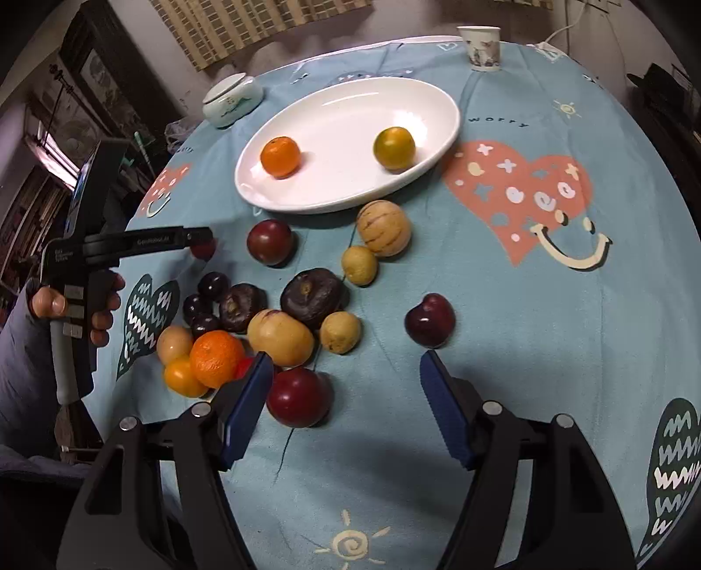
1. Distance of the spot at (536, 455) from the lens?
Around 58 millimeters
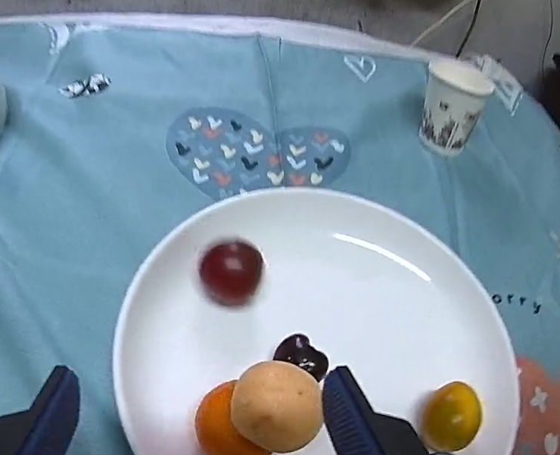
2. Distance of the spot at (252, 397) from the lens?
Around 192 millimeters
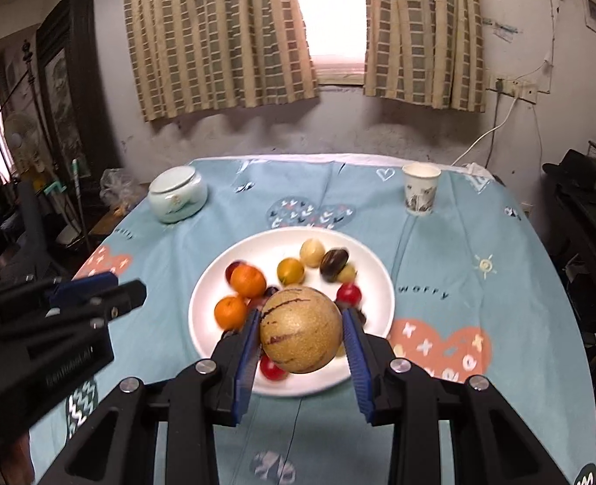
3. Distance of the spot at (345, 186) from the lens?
Around 551 millimeters
